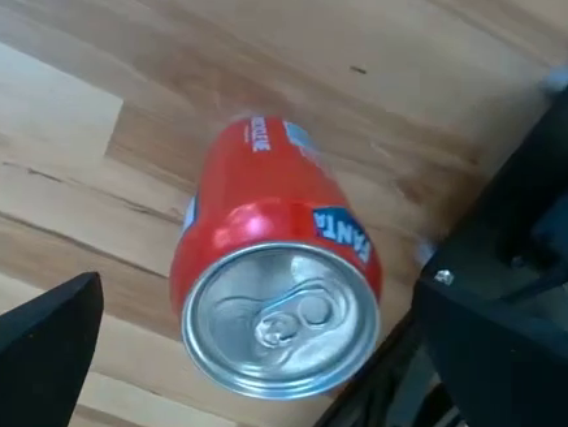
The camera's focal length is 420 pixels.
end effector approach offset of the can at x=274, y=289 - 0.010 metres
